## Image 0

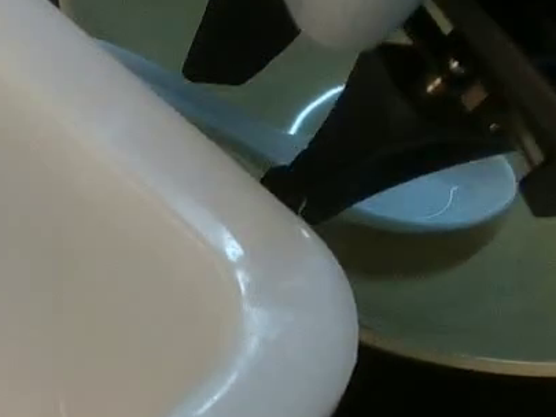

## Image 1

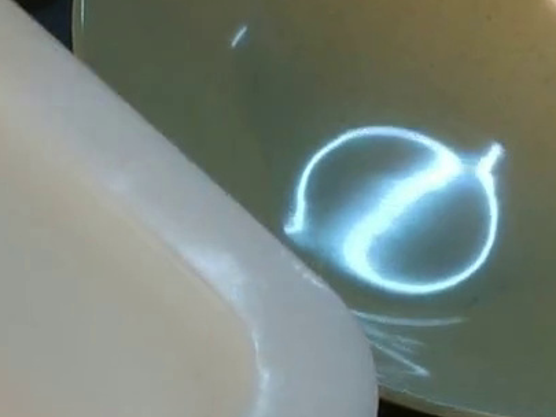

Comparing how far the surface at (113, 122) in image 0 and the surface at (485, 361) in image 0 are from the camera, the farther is the surface at (485, 361) in image 0.
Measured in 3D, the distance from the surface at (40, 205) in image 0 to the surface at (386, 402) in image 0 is 15.5 cm.
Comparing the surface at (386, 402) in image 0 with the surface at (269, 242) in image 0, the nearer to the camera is the surface at (269, 242) in image 0.
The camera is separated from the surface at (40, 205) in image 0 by 24.8 cm.
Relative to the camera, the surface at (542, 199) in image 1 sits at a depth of 41.7 cm.
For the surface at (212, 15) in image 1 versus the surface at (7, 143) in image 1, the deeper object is the surface at (212, 15) in image 1.
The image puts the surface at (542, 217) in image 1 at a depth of 41.2 cm.
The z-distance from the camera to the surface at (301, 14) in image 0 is 23.8 cm.
